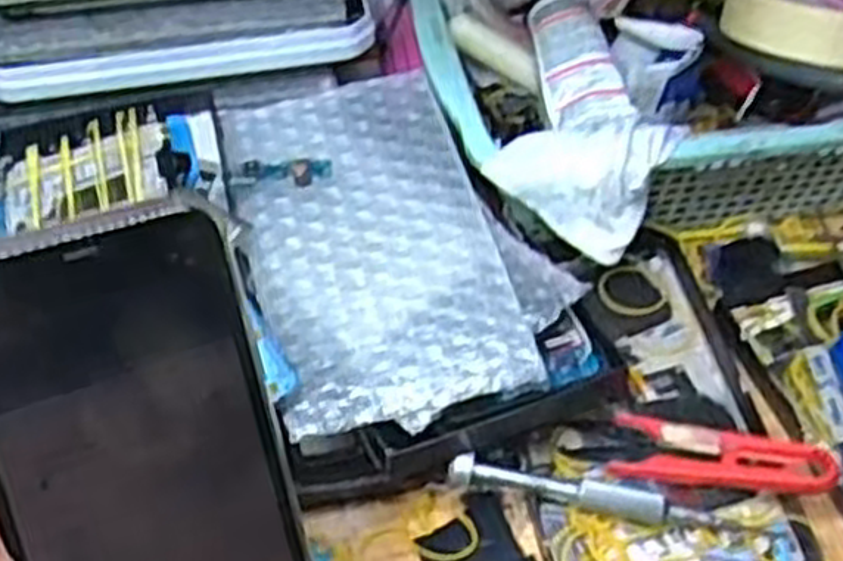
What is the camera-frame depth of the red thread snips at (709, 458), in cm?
42.4
